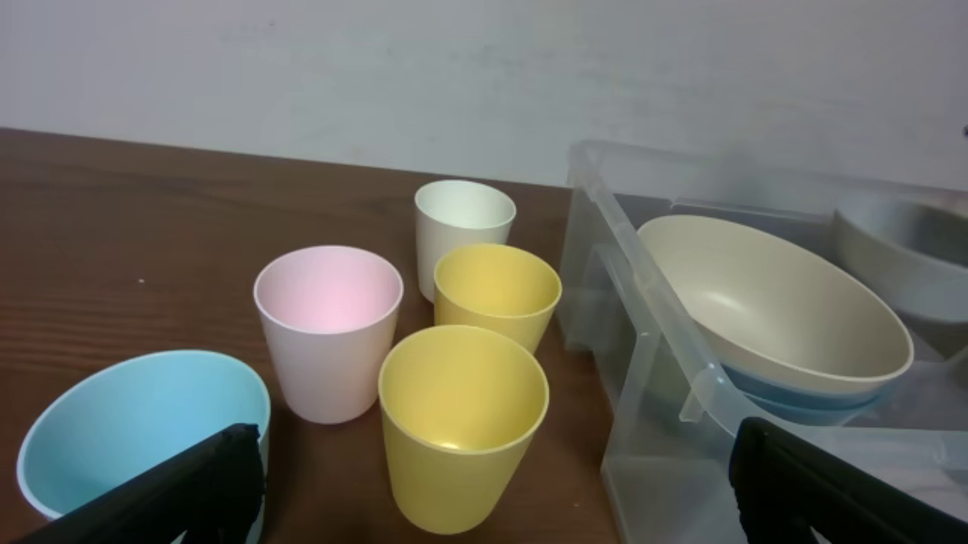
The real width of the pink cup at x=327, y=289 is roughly 2.7 inches.
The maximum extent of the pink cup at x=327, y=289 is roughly 3.9 inches.
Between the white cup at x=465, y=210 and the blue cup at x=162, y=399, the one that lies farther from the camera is the white cup.
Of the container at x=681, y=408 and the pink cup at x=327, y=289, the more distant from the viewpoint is the pink cup.
